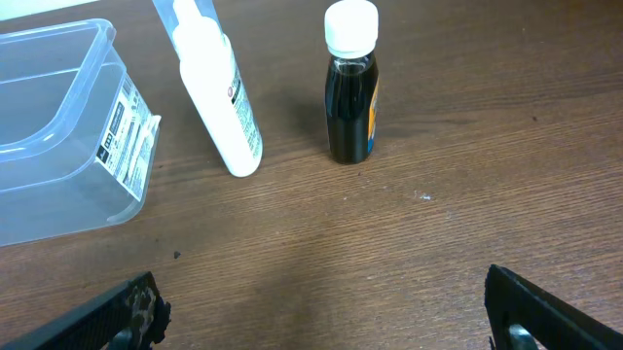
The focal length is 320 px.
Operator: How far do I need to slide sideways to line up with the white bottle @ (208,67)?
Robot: 5.8 cm to the left
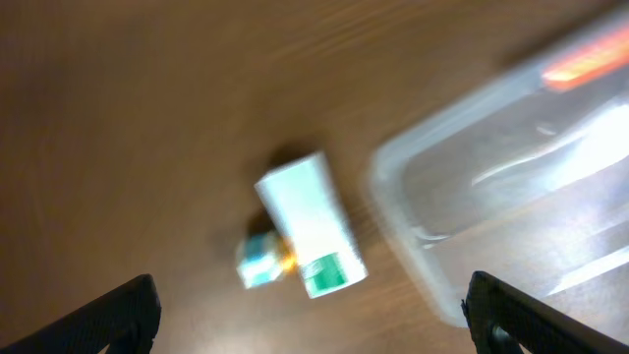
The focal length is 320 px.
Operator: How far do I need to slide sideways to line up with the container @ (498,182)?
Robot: 16.9 cm to the right
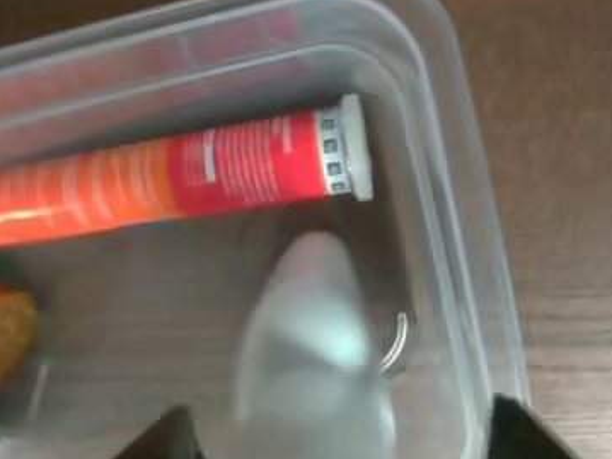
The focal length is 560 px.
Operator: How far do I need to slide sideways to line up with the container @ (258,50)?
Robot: 2.3 cm to the left
